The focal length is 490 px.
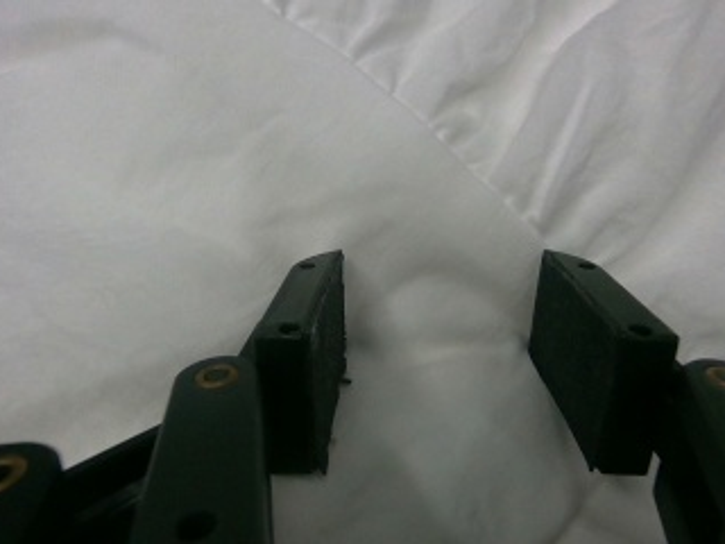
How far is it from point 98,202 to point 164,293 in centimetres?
4.3

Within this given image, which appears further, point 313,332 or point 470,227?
point 470,227

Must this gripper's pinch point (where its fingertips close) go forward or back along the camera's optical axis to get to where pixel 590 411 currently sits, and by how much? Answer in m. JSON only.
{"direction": "back", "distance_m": 0.029}

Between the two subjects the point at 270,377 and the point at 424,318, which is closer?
the point at 270,377

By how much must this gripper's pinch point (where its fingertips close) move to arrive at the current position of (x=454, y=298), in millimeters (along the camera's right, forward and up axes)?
(12, 33, -1)

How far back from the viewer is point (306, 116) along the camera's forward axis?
167 mm

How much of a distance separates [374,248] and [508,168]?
0.050 metres

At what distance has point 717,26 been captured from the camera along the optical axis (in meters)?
0.161

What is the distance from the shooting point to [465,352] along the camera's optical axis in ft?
0.462

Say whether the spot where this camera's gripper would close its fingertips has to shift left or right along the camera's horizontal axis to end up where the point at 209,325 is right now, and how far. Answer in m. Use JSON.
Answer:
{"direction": "left", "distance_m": 0.059}

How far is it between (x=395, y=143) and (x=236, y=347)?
0.080m

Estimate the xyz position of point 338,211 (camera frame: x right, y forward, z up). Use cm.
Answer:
(-0.7, 15.3, 1.9)

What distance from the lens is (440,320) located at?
143 millimetres

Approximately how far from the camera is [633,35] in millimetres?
164

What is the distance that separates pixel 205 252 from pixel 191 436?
0.099 metres

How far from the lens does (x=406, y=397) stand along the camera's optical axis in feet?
0.430

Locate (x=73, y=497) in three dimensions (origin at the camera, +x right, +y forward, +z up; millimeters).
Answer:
(-36, 64, -28)

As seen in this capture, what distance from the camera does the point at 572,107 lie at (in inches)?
6.19

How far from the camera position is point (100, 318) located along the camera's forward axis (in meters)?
0.146

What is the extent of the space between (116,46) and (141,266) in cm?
8.6

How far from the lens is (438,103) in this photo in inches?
6.44

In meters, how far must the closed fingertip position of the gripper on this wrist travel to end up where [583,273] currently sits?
0.033

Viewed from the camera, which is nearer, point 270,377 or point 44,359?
point 270,377

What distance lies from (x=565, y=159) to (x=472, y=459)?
0.094 metres

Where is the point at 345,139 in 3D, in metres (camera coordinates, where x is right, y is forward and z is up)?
(-0.005, 0.162, 0.043)
